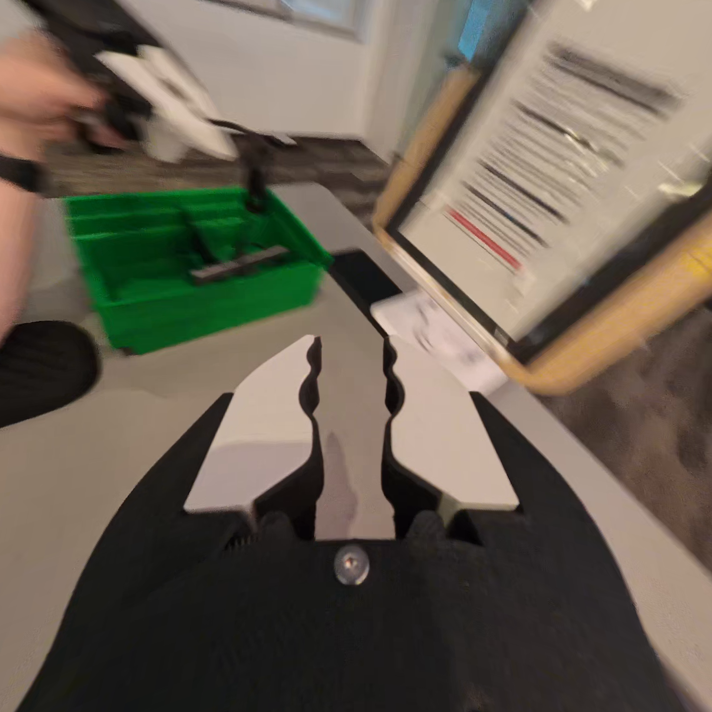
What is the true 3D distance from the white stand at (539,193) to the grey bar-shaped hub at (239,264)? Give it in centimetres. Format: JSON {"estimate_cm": 37.5}
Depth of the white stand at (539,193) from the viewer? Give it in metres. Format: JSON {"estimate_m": 0.317}
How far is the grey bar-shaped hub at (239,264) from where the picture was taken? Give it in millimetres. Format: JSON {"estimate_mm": 418}
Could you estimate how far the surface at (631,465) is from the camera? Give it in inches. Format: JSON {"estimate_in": 55.9}
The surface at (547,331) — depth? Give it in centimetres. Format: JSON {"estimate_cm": 32.7}
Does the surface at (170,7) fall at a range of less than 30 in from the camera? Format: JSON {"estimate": false}
